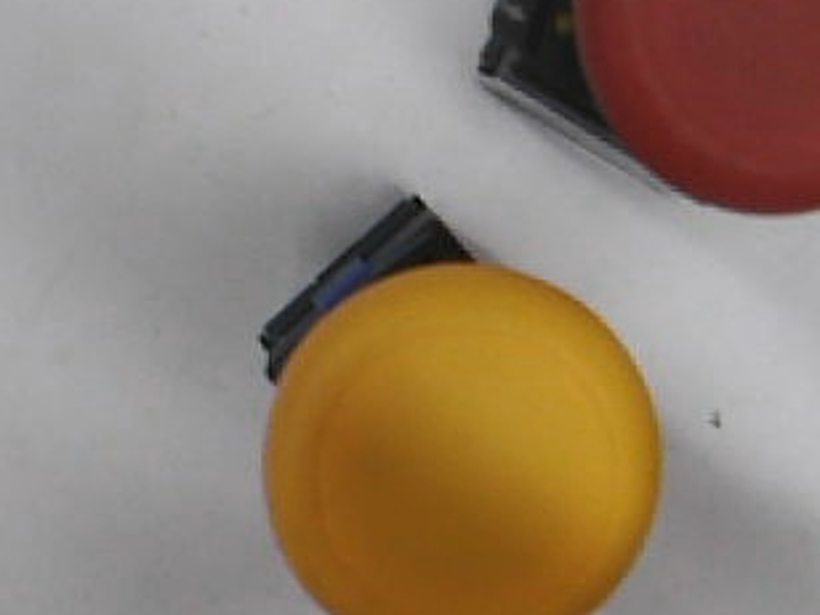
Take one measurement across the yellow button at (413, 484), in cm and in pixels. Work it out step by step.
True span ~ 3.8 cm
Opposite edges: (309, 590), (589, 309)
Span in the image = sqrt((589 - 309)**2 + (590 - 309)**2) = 397 px
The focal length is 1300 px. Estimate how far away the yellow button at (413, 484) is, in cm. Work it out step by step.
Distance from the camera = focal length * true span / span in the image = 1300 * 3.8 / 397 = 12.4 cm
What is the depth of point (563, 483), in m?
0.125
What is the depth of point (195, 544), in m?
0.200
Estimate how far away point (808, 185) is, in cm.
12.3
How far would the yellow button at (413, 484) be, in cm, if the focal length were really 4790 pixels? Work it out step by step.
Distance from the camera = focal length * true span / span in the image = 4790 * 3.8 / 397 = 45.8 cm
